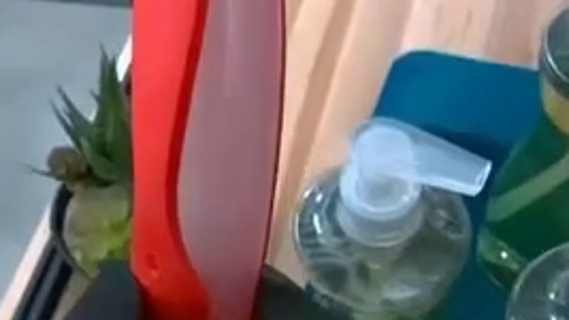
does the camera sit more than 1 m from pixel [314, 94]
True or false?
False

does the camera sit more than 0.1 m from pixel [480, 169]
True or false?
True

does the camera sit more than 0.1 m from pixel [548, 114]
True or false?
True

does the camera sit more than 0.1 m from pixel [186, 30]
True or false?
False

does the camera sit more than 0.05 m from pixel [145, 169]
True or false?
True

